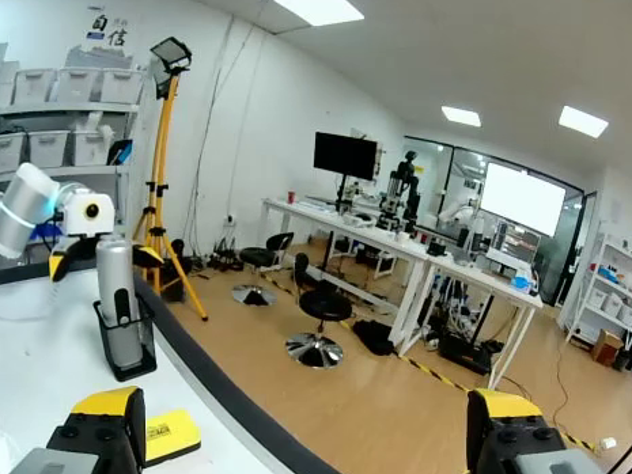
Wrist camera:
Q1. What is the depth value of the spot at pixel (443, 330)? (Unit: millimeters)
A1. Maybe 2260 millimeters.

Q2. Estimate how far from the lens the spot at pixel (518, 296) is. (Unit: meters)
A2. Approximately 1.308 meters.

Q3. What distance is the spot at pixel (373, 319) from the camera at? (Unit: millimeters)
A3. About 2169 millimeters from the camera.

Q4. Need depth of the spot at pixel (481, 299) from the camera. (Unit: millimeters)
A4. The depth is 2928 millimeters.

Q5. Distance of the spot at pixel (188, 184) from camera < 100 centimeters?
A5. nope

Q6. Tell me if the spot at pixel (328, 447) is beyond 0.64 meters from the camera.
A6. yep

